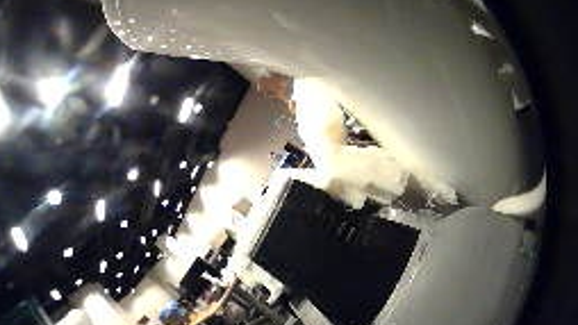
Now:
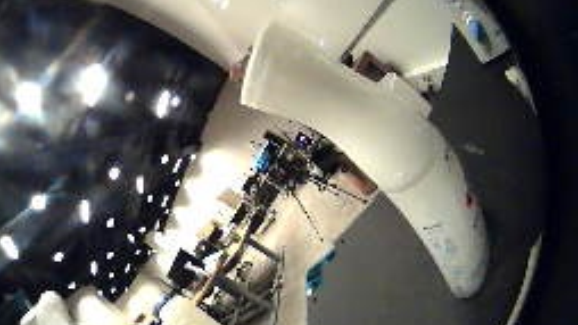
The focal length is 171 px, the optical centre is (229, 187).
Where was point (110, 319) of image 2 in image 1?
[113, 318]
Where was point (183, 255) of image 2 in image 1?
[200, 264]
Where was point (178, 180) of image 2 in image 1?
[194, 187]
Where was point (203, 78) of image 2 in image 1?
[226, 86]
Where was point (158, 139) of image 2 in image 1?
[177, 144]
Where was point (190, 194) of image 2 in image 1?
[204, 201]
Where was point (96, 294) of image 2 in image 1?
[102, 292]
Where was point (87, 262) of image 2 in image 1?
[97, 260]
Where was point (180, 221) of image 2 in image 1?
[193, 228]
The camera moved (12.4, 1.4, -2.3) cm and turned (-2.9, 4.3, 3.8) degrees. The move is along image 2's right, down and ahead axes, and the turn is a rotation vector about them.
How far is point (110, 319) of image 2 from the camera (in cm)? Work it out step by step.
Match in image 1: (113, 318)
Lens distortion: too large to triangulate
Depth ≈ 429.6 cm
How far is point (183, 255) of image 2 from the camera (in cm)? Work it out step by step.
Match in image 1: (200, 264)
Lens distortion: small
Corrected for the turn = (200, 264) rotated by (2.9, -4.3, -3.8) degrees = (192, 257)
Shift in x = 192 − 183 = 9 px, too small to triangulate
Depth ≈ 194.6 cm
